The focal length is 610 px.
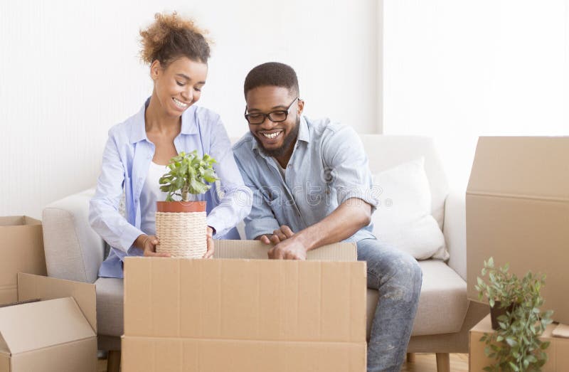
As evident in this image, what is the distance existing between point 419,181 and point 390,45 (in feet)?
2.21

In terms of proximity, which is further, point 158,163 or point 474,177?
point 158,163

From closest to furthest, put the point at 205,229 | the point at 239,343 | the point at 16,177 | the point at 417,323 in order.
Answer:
the point at 239,343
the point at 205,229
the point at 417,323
the point at 16,177

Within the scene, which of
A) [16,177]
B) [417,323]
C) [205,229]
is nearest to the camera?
[205,229]

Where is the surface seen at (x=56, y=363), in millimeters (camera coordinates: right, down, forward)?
(-597, 466, 1605)

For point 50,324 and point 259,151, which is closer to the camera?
point 50,324

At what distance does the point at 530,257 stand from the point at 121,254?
1.13 metres

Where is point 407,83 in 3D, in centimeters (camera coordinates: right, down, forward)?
(53, -44, 263)

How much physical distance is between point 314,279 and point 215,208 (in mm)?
710

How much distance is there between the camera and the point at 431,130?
2.66 m

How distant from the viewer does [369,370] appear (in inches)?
62.3

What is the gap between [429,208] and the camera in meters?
2.28

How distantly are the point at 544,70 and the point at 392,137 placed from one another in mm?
771

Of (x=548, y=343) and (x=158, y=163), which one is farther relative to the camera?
(x=158, y=163)

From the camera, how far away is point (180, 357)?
3.70 feet

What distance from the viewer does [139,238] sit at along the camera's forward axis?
167 centimetres

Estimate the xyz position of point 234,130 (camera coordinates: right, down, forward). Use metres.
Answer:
(-0.22, -0.24, 2.65)

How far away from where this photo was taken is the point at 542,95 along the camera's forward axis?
2.63 m

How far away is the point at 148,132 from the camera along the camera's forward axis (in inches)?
76.4

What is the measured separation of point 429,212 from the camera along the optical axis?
2.28 m

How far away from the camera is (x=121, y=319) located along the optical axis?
5.81ft

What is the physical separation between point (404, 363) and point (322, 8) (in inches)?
59.3

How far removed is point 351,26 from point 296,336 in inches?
73.1
